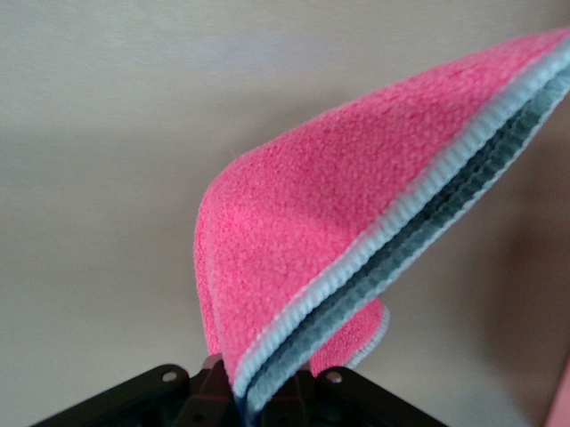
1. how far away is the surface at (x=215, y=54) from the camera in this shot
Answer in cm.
17.1 cm
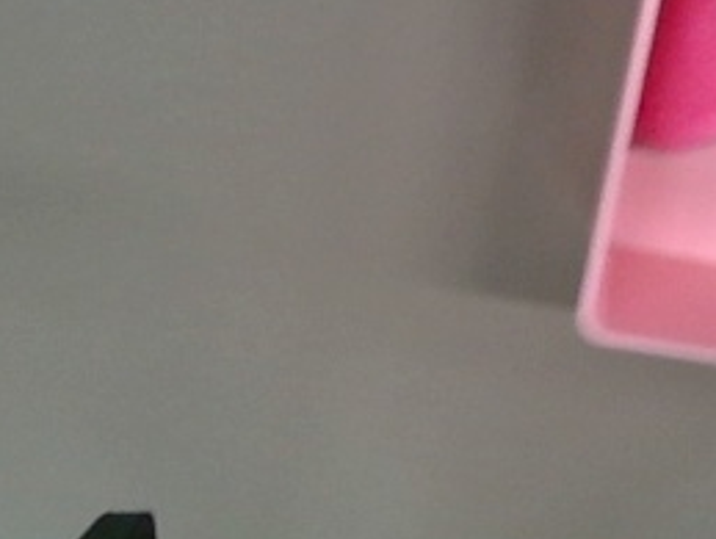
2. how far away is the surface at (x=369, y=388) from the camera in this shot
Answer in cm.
62.6 cm
